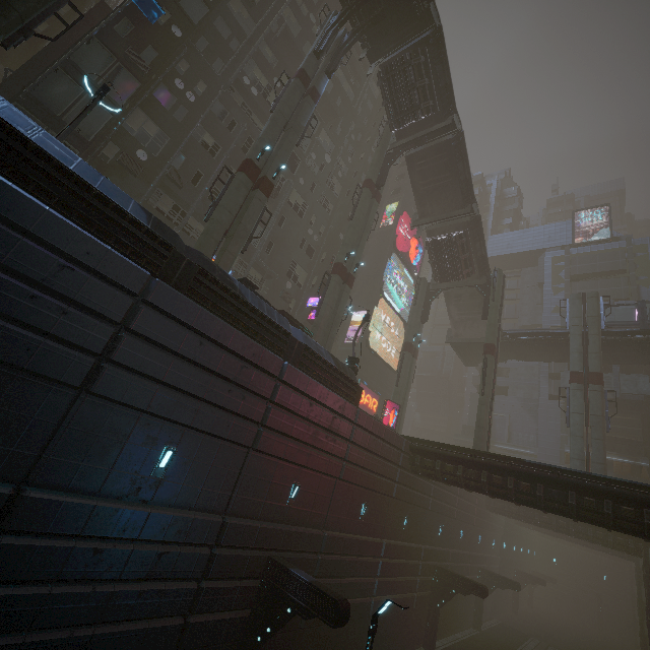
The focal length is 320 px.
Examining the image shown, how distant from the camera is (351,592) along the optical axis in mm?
16453

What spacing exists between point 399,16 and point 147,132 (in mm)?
19412

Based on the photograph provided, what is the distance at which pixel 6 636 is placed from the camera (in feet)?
23.5

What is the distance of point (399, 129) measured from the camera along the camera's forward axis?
1096 inches

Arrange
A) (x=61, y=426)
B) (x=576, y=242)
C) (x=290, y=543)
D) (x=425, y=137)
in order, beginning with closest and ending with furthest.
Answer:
1. (x=61, y=426)
2. (x=290, y=543)
3. (x=425, y=137)
4. (x=576, y=242)

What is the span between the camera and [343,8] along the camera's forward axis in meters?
23.6

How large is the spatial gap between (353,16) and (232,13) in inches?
386

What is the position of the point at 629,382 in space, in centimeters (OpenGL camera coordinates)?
(3153, -595, -3369)

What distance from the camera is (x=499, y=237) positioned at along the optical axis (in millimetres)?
59125

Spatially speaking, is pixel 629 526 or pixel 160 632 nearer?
pixel 160 632

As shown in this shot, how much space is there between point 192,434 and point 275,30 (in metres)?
35.4

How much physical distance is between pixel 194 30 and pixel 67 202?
883 inches

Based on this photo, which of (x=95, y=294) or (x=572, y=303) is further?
(x=572, y=303)

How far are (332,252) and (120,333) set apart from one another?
24.8m

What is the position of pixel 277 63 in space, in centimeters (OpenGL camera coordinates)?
(-425, 2354, -2925)

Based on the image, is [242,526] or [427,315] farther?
[427,315]

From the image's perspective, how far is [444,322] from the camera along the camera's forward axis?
6744 centimetres

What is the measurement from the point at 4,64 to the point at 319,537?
4507 centimetres

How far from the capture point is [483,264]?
31172 millimetres

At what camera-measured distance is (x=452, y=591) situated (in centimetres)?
2292

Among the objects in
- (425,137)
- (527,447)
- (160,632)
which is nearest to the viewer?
(160,632)

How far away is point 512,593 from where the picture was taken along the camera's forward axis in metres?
43.5

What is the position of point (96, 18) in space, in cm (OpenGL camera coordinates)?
(-1486, 1996, -2119)
